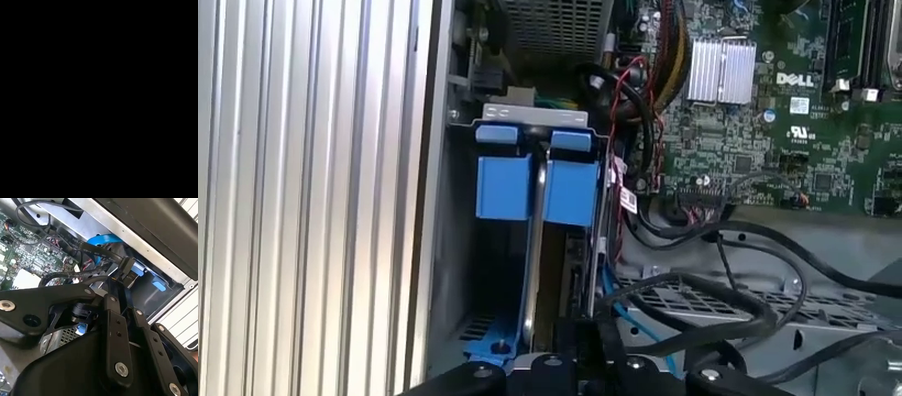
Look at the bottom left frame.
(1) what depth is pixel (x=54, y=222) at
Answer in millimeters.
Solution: Maybe 279 mm.
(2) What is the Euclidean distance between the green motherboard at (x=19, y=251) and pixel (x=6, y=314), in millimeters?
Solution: Roughly 268 mm in a straight line.
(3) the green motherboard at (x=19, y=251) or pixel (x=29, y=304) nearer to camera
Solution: It looks like pixel (x=29, y=304) is nearer.
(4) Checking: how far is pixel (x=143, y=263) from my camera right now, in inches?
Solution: Its depth is about 6.4 in.
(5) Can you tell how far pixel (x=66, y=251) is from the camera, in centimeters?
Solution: Depth: 30.0 cm.
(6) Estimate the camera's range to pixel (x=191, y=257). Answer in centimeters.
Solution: It's roughly 14.3 cm from the lens.
